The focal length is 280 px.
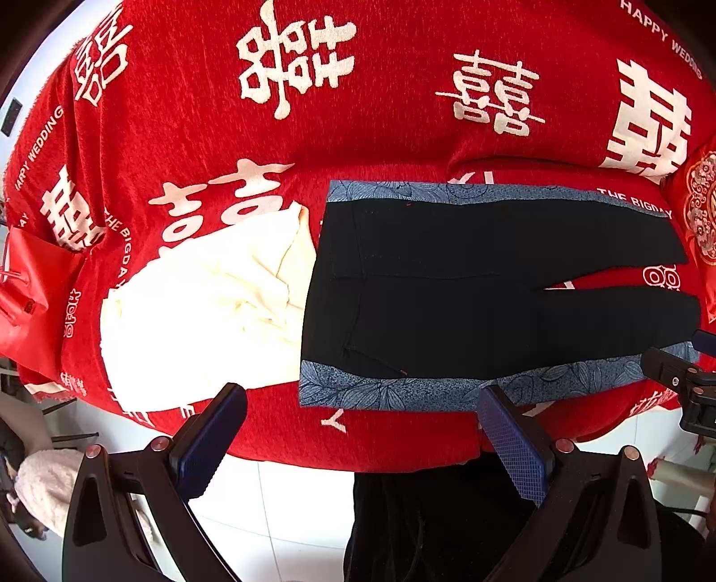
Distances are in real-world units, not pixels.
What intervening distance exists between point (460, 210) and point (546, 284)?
189mm

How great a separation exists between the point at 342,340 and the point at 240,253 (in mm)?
239

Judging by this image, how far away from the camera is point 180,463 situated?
0.061 metres

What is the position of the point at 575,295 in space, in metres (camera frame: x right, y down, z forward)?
(0.333, -0.013, 0.331)

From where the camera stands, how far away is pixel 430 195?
449 millimetres

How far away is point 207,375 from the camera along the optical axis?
0.405 m

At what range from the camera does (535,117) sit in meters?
0.329

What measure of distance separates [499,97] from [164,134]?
625mm

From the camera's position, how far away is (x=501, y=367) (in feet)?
1.059

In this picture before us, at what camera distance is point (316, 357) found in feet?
1.187

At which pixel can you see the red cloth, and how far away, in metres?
(358, 134), 0.419 metres

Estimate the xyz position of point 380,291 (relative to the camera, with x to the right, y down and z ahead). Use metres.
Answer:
(0.029, -0.017, 0.384)

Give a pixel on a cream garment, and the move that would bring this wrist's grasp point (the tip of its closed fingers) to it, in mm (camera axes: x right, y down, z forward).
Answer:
[201,313], offset (-273, -18, 293)

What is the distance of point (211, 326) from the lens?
41.5 cm

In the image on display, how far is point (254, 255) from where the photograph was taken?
43.6 cm

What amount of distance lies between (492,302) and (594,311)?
18.6 cm

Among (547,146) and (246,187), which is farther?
(246,187)

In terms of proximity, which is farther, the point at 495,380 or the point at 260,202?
the point at 260,202
